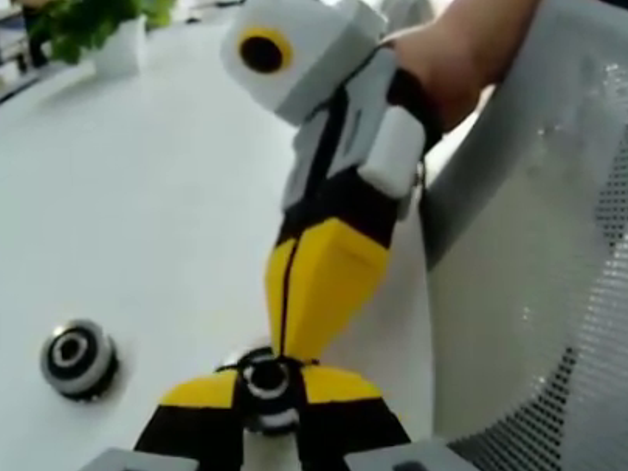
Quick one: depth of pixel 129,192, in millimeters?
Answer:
248 mm.
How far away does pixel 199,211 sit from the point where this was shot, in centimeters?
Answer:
23.0 cm.
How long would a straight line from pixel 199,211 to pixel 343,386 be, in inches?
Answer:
6.9 in.
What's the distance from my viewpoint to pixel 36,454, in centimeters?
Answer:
9.0 cm.
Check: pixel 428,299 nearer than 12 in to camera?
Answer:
Yep.
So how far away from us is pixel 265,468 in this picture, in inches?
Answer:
4.3 in.
